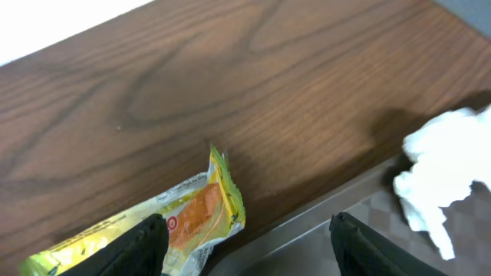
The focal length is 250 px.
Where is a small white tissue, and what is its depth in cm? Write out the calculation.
Location: (447, 149)
Edges: (442, 114), (442, 257)
Span in pixels = 257 - 114 = 143 px
True span ≈ 8.2 cm
Distance = focal length * true span / span in pixels = 250 * 8.2 / 143 = 14.3 cm
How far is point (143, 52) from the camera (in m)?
0.216
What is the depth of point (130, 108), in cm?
19.3
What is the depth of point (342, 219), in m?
0.084
